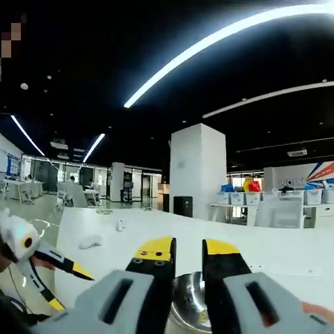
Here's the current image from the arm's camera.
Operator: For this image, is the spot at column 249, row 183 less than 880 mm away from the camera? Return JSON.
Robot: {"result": false}
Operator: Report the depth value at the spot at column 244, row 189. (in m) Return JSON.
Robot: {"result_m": 2.275}
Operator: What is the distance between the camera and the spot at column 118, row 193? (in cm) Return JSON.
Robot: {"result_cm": 688.5}
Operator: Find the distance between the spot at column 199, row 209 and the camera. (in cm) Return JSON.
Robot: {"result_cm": 283.9}
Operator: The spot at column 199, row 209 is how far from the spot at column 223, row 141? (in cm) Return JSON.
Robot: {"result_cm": 191.6}
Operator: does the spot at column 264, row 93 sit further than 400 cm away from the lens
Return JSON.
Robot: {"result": false}
